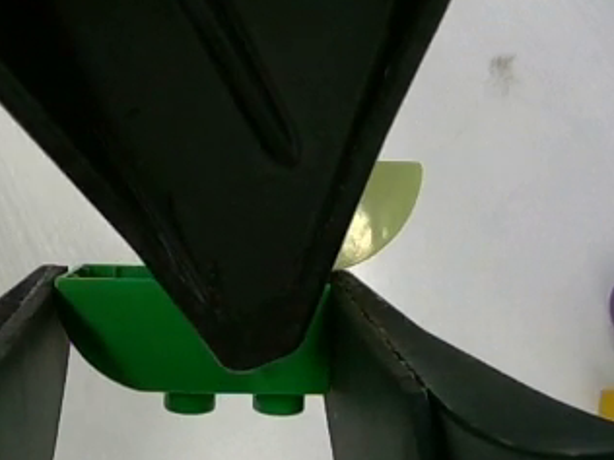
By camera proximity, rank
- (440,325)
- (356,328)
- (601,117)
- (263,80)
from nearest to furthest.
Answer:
1. (263,80)
2. (356,328)
3. (440,325)
4. (601,117)

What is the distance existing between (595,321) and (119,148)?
0.297 meters

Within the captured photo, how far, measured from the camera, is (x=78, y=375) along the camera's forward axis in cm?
29.5

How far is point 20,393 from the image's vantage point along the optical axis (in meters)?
0.106

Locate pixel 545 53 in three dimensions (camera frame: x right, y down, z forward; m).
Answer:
(0.112, -0.085, 0.378)

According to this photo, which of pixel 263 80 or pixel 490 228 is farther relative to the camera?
pixel 490 228

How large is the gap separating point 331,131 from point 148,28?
1.01 inches

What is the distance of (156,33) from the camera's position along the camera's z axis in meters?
0.086

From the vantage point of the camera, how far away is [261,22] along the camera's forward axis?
0.087 meters

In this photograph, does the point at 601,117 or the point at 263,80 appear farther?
the point at 601,117

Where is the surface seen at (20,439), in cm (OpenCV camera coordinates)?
(-4.1, 3.0, 10.6)

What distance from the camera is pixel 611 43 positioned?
0.387m

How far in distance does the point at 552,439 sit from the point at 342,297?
0.059 meters

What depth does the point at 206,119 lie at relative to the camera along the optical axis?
93 millimetres

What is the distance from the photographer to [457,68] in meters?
0.366

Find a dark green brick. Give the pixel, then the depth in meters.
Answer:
(160, 342), 0.133 meters

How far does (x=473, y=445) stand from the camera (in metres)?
0.069

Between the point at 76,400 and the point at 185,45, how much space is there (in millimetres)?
236
